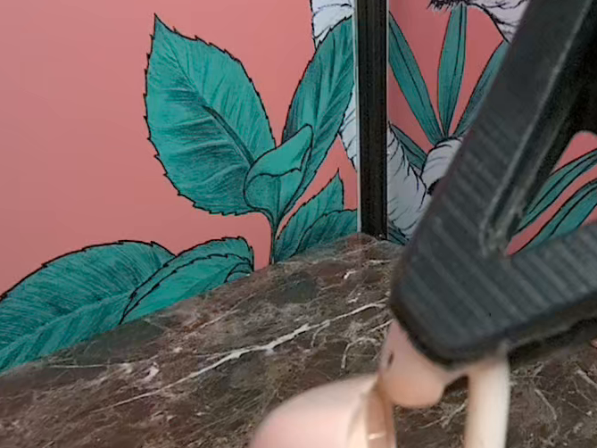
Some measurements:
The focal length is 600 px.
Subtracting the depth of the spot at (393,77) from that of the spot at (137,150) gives -0.173 m.
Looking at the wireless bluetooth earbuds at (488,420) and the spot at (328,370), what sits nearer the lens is the wireless bluetooth earbuds at (488,420).
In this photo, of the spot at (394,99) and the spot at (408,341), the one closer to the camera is the spot at (408,341).
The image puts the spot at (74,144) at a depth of 0.649 m.
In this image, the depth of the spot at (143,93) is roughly 0.682 m.
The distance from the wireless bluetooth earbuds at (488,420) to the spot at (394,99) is 0.820 m.
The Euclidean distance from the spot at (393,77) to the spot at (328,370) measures 0.465 m.
